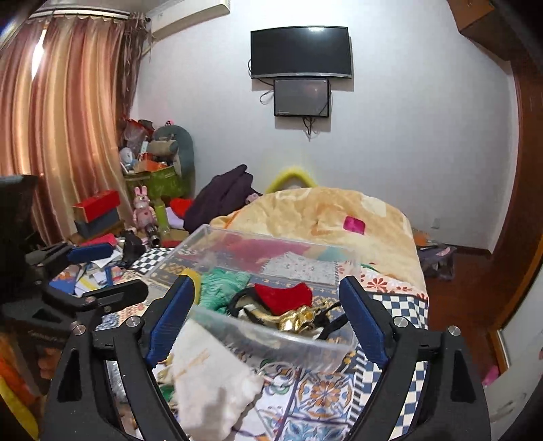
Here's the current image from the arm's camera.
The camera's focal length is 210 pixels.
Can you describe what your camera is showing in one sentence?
A clear plastic bin of mixed items sits on a patterned tablecloth in a cluttered room, with two dark screens on the white wall behind and black gripper parts in the foreground.
How much extra depth does the spot at x=417, y=209 have over the spot at x=105, y=274?
71.9cm
how about the point at x=300, y=53, is it farther than 200cm from the camera
nope
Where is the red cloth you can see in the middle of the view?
The red cloth is inside the clear plastic bin.
What's the depth to the smaller screen at x=302, y=97?
124.1cm
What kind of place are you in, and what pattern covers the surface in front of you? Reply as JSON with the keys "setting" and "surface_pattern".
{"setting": "indoor room", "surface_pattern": "black and white checks with printed flowers"}
Okay, how far behind the white cloth at x=210, y=377 does the pink rabbit toy at x=142, y=205 sit?
85.9cm
